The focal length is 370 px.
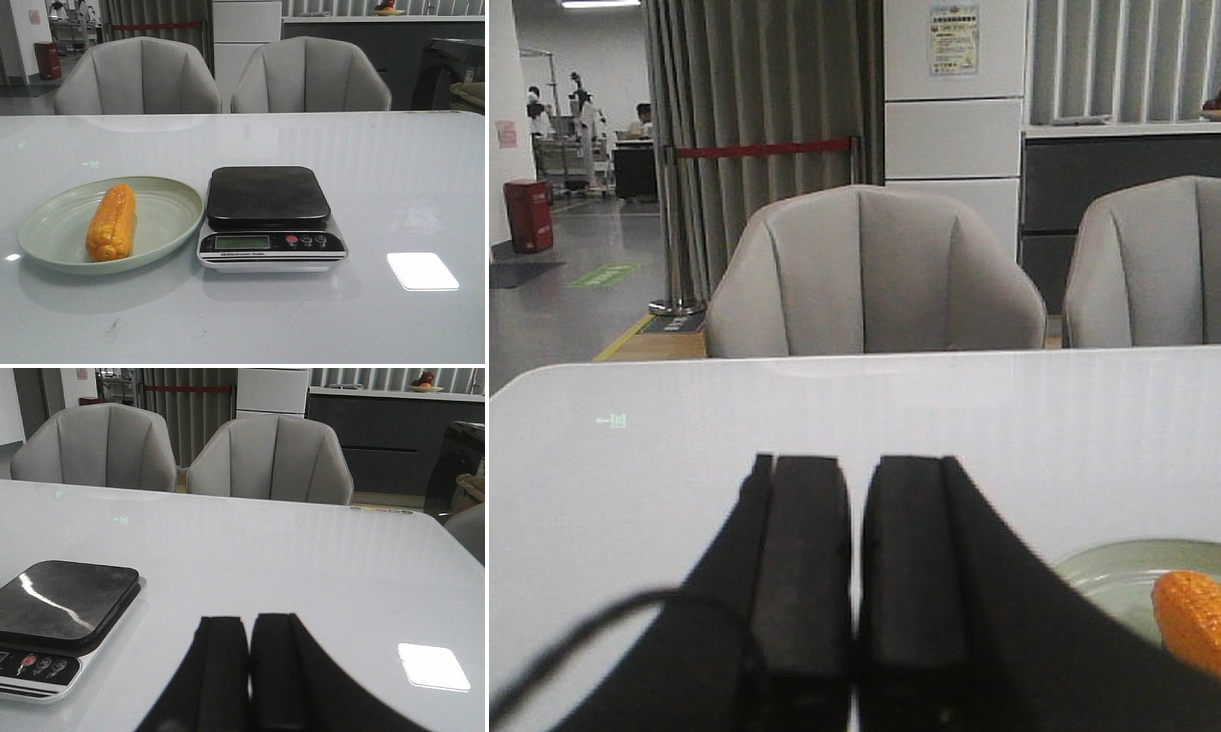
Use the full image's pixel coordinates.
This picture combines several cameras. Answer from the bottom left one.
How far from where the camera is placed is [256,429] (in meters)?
1.143

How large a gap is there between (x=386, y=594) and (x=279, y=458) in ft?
2.344

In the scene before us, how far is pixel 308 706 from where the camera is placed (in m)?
0.076

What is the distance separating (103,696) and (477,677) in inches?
14.07

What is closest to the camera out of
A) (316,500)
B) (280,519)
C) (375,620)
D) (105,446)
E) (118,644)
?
(118,644)

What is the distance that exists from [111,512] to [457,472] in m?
1.667

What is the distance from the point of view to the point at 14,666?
0.328 meters

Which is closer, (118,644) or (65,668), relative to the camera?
(65,668)

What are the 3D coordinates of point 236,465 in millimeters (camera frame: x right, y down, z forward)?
(-13, -231, 1140)

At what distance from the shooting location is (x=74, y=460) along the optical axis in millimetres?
1171

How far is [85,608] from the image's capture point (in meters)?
0.386

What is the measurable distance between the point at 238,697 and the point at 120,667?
31.9 centimetres

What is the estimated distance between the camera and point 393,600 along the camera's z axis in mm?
496

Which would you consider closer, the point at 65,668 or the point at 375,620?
the point at 65,668

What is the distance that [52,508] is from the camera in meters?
0.764

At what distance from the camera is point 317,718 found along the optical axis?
0.230 ft

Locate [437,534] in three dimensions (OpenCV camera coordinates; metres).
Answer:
(0.376, -0.013, 0.716)

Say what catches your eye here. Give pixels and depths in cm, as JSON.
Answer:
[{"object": "kitchen scale", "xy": [64, 600], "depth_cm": 39.9}]
